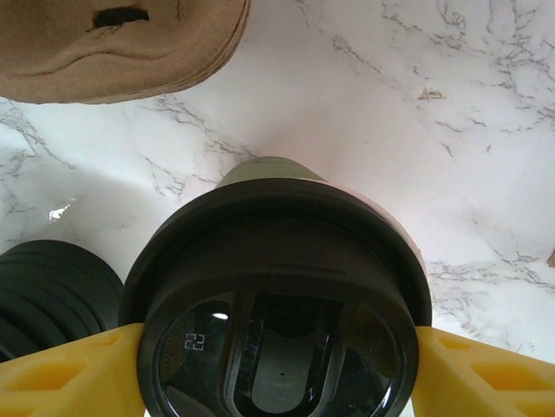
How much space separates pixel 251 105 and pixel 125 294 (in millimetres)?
128

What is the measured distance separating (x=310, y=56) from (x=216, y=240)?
5.35 inches

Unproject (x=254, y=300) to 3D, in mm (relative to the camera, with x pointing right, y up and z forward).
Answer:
(-5, -19, 75)

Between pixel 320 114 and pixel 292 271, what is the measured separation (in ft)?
0.458

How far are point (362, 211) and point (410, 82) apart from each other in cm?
13.4

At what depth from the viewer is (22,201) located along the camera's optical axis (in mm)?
201

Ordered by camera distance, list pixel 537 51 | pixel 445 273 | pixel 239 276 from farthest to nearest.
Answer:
pixel 445 273
pixel 537 51
pixel 239 276

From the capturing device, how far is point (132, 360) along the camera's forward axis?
0.259 ft

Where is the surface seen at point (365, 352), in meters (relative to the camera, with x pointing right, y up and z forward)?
(0.021, -0.034, 0.081)

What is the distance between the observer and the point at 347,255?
76 mm

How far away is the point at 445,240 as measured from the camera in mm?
219

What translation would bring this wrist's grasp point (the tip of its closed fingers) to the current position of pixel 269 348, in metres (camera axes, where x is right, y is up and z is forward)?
(-0.002, 0.004, -0.013)

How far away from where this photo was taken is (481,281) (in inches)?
9.10

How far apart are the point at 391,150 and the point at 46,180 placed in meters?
0.201

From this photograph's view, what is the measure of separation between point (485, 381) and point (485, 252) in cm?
18.8

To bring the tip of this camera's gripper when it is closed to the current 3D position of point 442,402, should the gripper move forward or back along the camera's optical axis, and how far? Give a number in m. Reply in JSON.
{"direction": "back", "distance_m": 0.022}

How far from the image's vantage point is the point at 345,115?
19.0 centimetres

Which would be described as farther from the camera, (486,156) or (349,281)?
(486,156)

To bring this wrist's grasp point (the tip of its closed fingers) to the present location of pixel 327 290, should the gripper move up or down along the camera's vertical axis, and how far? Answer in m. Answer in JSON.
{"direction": "up", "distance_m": 0.020}

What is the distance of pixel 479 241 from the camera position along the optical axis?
0.723ft

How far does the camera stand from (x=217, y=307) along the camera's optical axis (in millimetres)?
76

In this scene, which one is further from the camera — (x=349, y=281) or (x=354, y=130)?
(x=354, y=130)

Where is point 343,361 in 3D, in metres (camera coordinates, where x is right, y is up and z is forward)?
(0.016, -0.036, 0.082)

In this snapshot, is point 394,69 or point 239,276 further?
point 394,69

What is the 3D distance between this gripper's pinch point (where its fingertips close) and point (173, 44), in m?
0.098

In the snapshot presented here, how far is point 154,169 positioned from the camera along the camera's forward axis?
197 millimetres

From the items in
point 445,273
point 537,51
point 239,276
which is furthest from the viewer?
point 445,273
